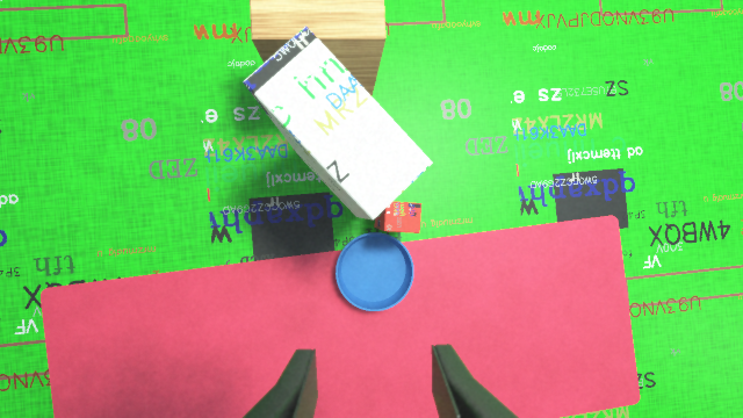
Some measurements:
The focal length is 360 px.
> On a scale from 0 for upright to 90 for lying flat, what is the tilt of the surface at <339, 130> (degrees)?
about 90 degrees
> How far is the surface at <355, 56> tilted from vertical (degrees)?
about 0 degrees
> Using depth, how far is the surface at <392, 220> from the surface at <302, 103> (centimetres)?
about 15 centimeters
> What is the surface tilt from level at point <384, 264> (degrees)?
about 0 degrees
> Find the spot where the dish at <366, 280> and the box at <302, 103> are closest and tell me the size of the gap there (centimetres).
about 2 centimeters
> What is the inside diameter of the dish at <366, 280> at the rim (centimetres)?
about 8 centimeters
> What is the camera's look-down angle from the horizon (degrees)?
about 85 degrees
